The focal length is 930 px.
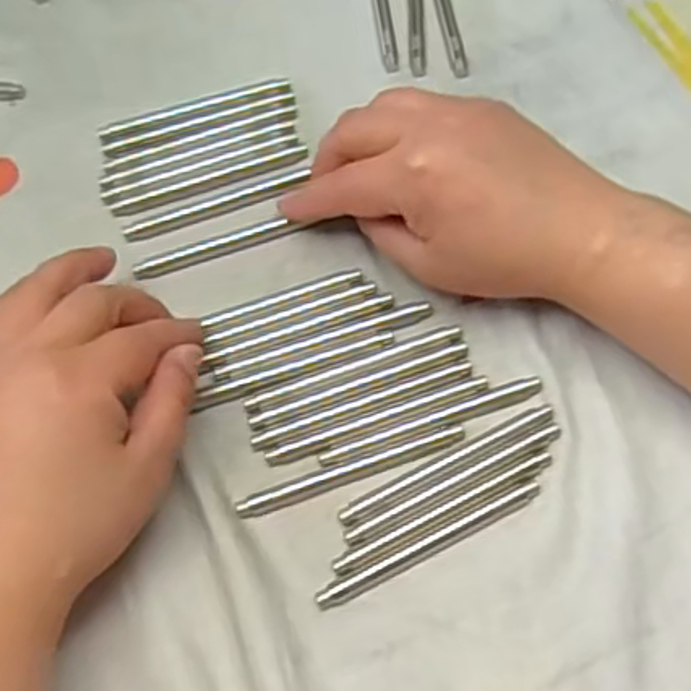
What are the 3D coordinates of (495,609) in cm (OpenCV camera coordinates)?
(5.5, 9.7, 33.8)

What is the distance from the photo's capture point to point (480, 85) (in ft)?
1.482

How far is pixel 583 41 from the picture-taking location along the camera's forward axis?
456 mm

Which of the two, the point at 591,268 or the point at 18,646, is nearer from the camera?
the point at 18,646

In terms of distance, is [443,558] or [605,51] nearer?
[443,558]

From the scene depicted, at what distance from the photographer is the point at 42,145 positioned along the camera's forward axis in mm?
452

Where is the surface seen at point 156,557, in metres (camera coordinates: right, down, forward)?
(-0.072, 0.081, 0.357)

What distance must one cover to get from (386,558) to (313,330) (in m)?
0.102

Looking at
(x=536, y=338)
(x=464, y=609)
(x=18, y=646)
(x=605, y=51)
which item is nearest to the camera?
(x=18, y=646)

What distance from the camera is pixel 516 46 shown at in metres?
0.460

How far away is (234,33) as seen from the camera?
0.475m

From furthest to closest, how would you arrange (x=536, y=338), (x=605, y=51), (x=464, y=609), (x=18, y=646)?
(x=605, y=51)
(x=536, y=338)
(x=464, y=609)
(x=18, y=646)

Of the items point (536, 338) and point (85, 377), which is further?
point (536, 338)

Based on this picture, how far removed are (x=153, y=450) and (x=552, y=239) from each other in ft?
0.544

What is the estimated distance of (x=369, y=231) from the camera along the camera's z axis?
0.395 meters

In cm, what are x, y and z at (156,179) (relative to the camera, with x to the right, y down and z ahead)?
(-8.8, -7.7, 43.4)

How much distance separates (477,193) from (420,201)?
23mm

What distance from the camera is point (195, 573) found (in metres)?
0.354

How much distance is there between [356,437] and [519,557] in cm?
7.9

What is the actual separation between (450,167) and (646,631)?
7.25 inches

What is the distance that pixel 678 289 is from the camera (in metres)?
0.333

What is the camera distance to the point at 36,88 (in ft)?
1.542

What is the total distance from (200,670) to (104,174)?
229mm
